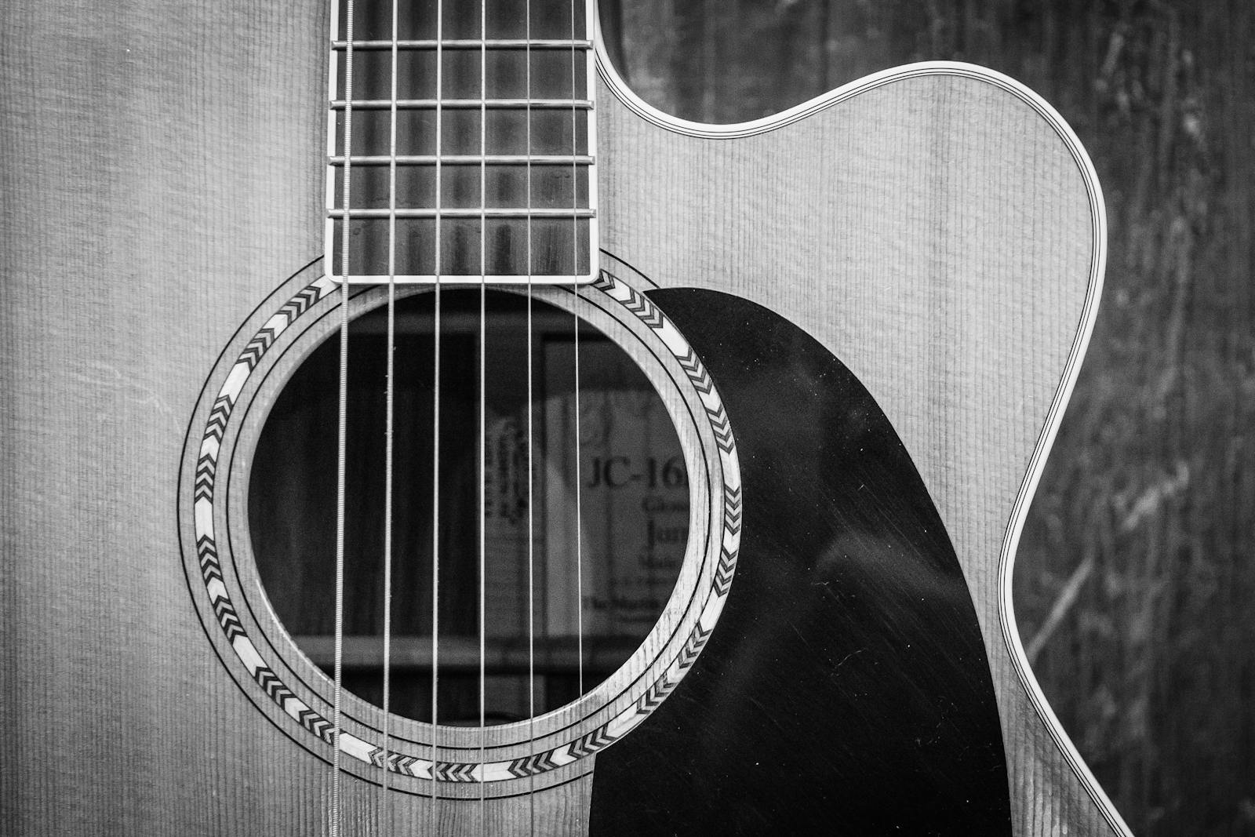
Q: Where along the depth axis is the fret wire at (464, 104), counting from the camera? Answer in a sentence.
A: From the viewpoint of this photo, the fret wire at (464, 104) is 11.0 inches away.
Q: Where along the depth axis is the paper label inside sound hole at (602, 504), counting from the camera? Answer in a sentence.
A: From the viewpoint of this photo, the paper label inside sound hole at (602, 504) is 11.0 inches away.
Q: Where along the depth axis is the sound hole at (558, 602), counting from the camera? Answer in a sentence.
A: From the viewpoint of this photo, the sound hole at (558, 602) is 11.0 inches away.
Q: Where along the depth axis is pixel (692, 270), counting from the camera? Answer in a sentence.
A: From the viewpoint of this photo, pixel (692, 270) is 11.1 inches away.
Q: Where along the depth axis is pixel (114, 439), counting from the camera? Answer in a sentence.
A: From the viewpoint of this photo, pixel (114, 439) is 11.0 inches away.
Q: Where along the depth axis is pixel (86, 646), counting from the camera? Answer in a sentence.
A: From the viewpoint of this photo, pixel (86, 646) is 11.0 inches away.
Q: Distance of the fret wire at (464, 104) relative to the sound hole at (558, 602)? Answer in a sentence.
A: The actual distance between the sound hole at (558, 602) and the fret wire at (464, 104) is close to 4.5 inches.
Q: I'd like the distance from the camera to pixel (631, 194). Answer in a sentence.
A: The camera is separated from pixel (631, 194) by 11.1 inches.
